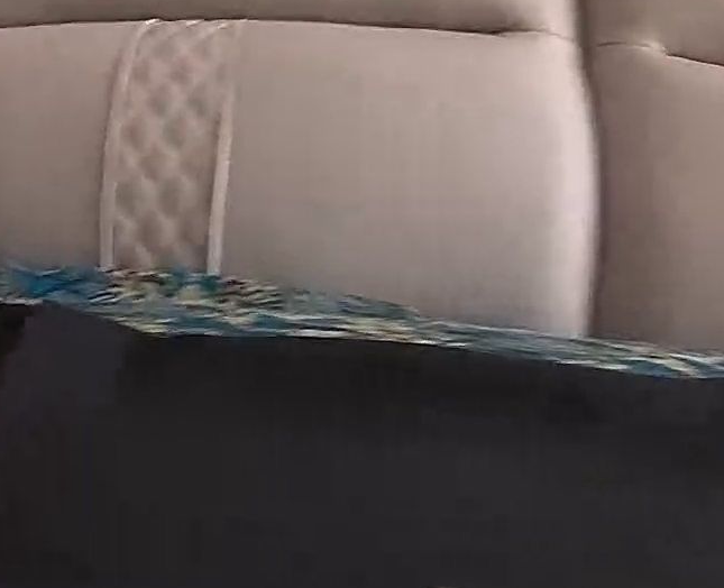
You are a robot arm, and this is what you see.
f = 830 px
the spot at pixel x=344, y=570 vs the spot at pixel x=208, y=6 farther: The spot at pixel x=208, y=6.
camera range to the spot at pixel x=501, y=251: 64 cm.
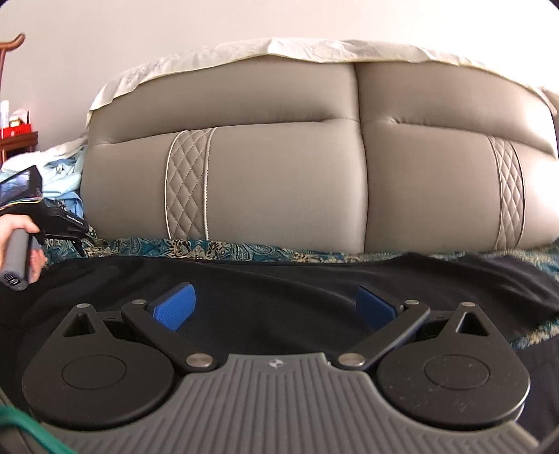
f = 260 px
the spot at pixel x=131, y=22 vs the spot at pixel x=455, y=304 farther: The spot at pixel x=131, y=22.
camera range to the spot at pixel x=134, y=223: 50 cm.
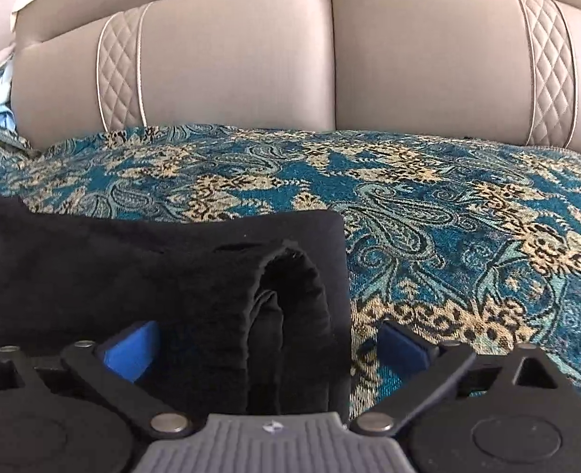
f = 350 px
the spot at pixel x=538, y=337 vs the spot at pixel x=499, y=53 farther: The spot at pixel x=499, y=53.
camera range to the spot at pixel x=262, y=464: 5 cm.
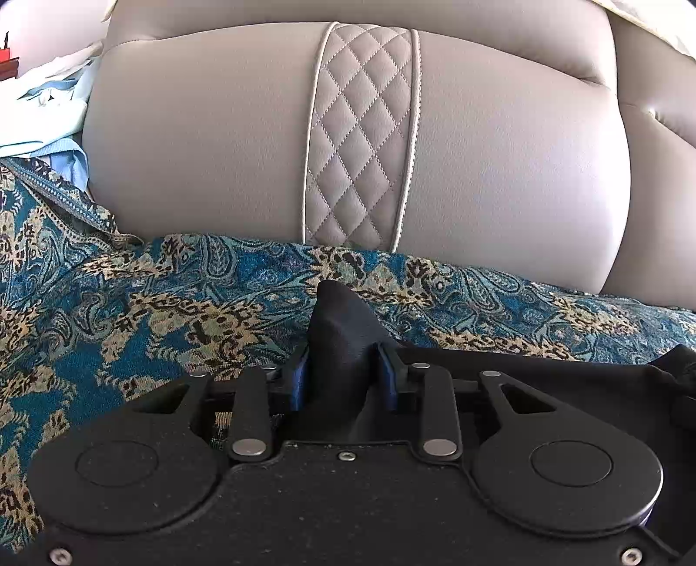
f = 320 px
the spot at pixel x=466, y=267 vs the spot at pixel x=314, y=483 farther: The spot at pixel x=466, y=267.
camera range to the spot at pixel x=344, y=163: 26 cm.
